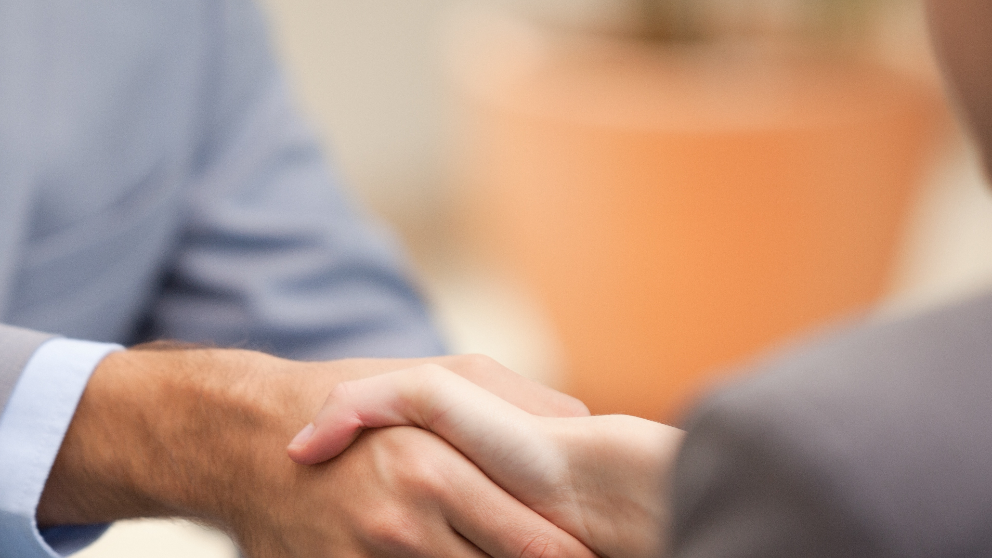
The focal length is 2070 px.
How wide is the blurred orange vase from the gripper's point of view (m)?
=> 0.42
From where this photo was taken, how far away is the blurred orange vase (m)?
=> 1.85
